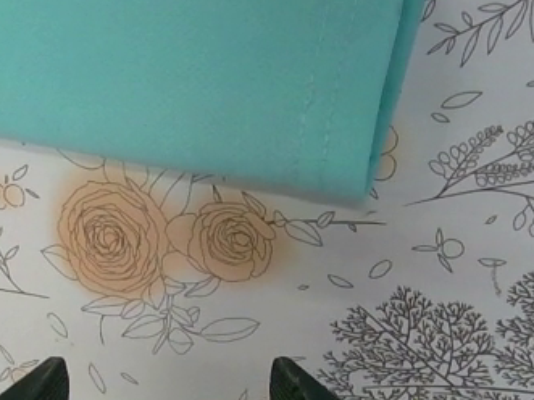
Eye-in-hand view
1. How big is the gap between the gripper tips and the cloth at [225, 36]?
Approximately 92 mm.
